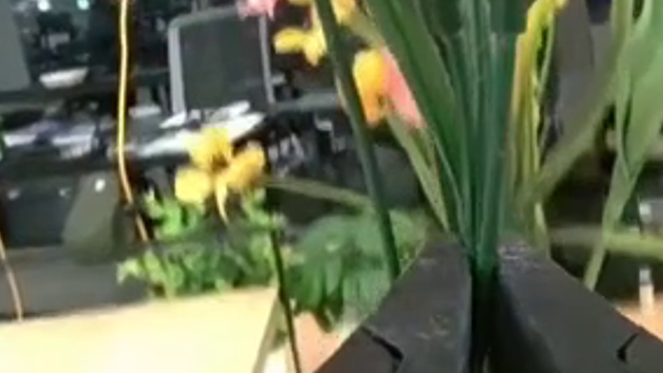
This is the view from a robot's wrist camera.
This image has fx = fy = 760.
The picture puts the spot at pixel (232, 73) at a depth of two hundred eighty-six centimetres.
The picture puts the spot at pixel (281, 301) at a depth of thirty-nine centimetres.
The picture puts the spot at pixel (45, 162) at a depth of two hundred thirty-two centimetres.
The picture puts the spot at pixel (365, 334) at a depth of eight centimetres.
The picture puts the spot at pixel (108, 357) at a depth of thirty-five centimetres.
The picture puts the spot at pixel (113, 145) at a depth of two hundred twenty-nine centimetres.
